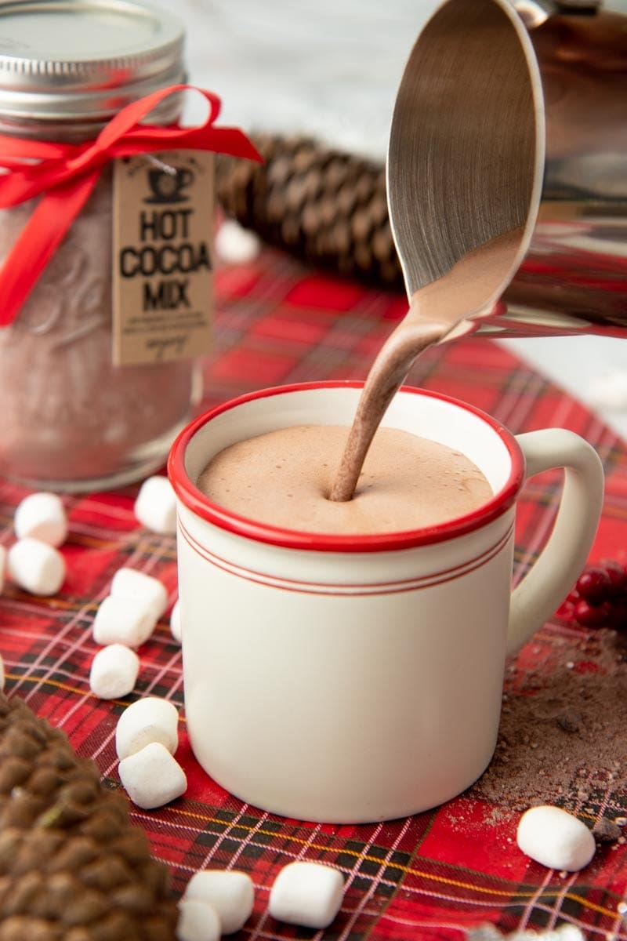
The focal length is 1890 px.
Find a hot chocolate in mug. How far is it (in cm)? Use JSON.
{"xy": [364, 615], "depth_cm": 43.7}
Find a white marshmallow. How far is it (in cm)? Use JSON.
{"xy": [556, 838], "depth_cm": 45.0}
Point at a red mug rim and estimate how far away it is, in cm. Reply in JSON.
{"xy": [331, 538], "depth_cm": 42.9}
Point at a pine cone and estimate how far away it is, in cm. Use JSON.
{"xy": [314, 206], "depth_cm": 78.0}
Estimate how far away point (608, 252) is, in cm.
44.7
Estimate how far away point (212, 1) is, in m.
1.085
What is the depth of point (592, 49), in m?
0.458
